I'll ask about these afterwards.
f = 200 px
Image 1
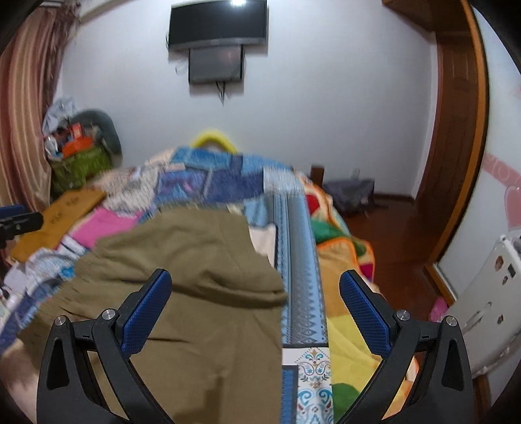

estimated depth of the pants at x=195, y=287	267 mm
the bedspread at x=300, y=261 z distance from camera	376 mm
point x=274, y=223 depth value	462 mm
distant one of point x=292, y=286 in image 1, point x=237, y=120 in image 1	Point x=237, y=120 in image 1
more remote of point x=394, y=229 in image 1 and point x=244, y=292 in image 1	Point x=394, y=229 in image 1
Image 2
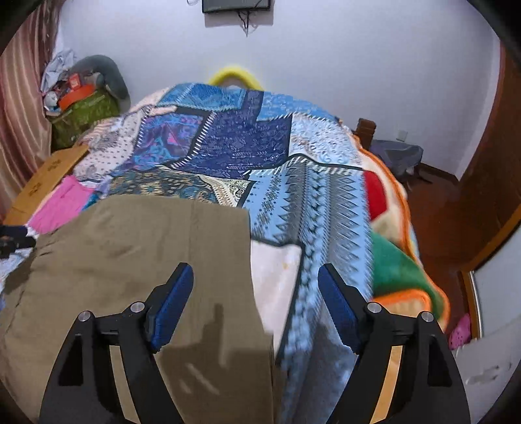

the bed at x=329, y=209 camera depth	246 mm
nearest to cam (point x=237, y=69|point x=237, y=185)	Point x=237, y=185
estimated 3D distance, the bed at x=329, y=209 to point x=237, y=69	1203 mm
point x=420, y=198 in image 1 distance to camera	1592 mm
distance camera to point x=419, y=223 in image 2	909 mm
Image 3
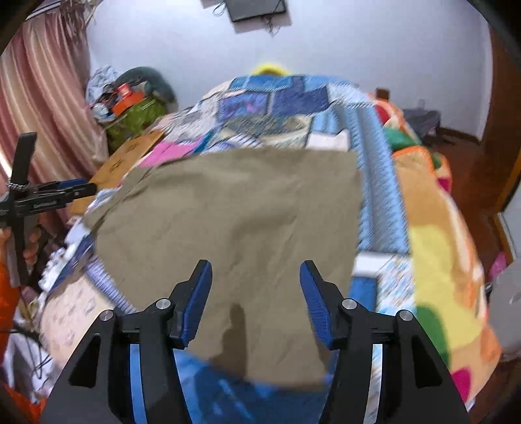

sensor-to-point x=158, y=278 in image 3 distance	171 mm
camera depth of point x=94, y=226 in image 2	193 mm
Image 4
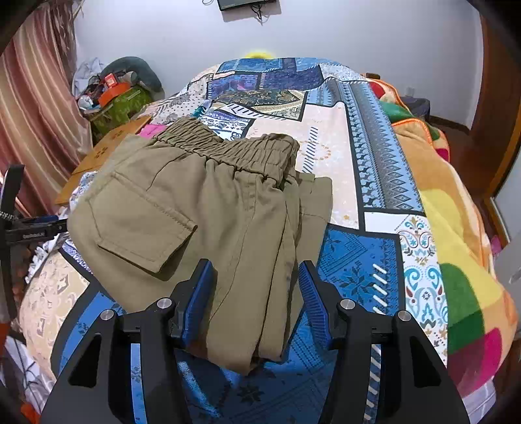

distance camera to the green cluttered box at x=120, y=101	1099 mm
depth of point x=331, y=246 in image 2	218 mm
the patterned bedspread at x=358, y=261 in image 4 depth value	151 mm
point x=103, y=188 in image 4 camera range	156 mm
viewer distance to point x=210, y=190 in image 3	263 mm
